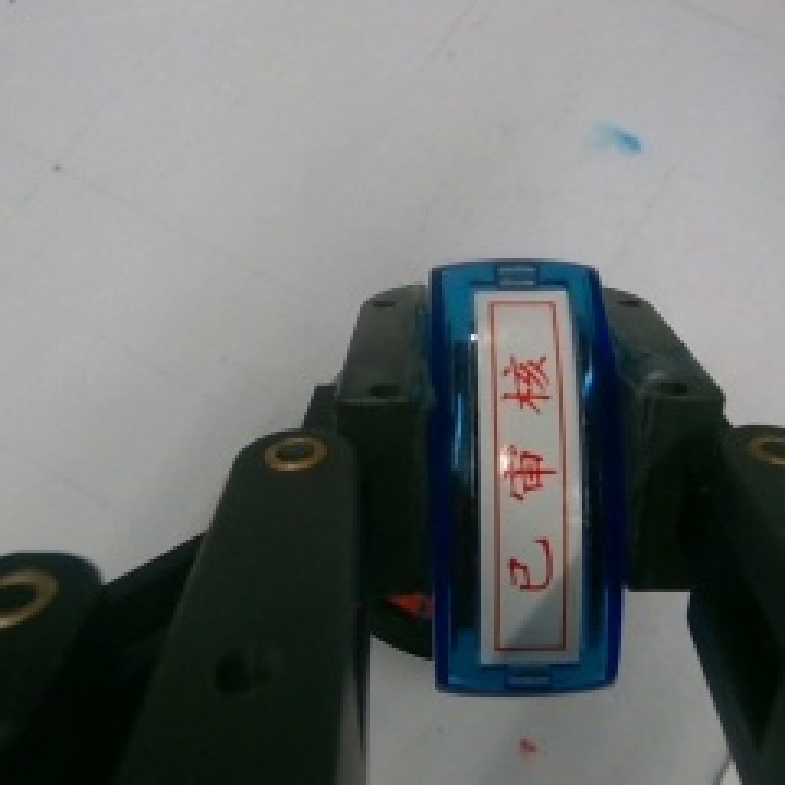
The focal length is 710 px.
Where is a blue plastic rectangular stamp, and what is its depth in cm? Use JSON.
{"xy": [524, 426], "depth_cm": 8.9}
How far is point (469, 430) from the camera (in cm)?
9.0
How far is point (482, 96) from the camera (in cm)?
17.8
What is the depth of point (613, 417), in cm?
9.1
